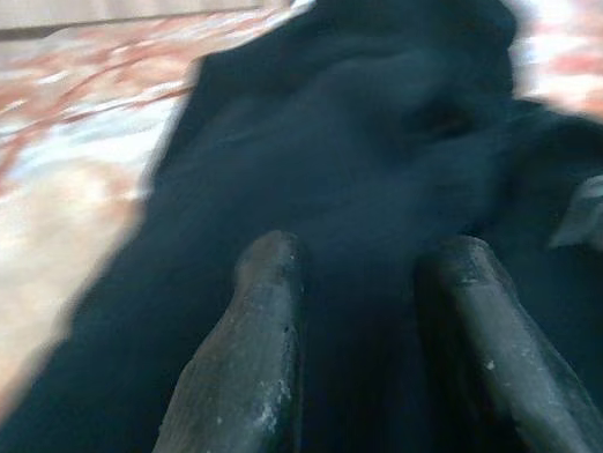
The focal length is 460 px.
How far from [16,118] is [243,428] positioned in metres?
0.477

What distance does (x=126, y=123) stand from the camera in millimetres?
397

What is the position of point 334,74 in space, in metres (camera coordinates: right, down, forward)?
(0.011, -0.052, 0.160)

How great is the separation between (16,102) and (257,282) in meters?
0.514

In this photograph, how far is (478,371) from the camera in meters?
0.059

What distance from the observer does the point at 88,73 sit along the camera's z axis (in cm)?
56.9

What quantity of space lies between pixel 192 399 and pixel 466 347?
0.037m

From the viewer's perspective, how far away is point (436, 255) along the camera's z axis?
8.2 cm

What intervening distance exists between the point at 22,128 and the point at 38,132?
25 mm

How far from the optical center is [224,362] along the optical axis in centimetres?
5.9

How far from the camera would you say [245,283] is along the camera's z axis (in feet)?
0.250

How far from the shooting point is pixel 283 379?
60 mm

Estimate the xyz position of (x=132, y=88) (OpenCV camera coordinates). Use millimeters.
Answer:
(-173, -141, 486)

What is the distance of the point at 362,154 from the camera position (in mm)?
138

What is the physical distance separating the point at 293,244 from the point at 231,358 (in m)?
0.035

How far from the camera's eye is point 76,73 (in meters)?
0.576

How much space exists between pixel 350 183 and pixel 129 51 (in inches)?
25.95

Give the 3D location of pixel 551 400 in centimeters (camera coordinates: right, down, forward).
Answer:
(3.0, 2.1, 5.3)
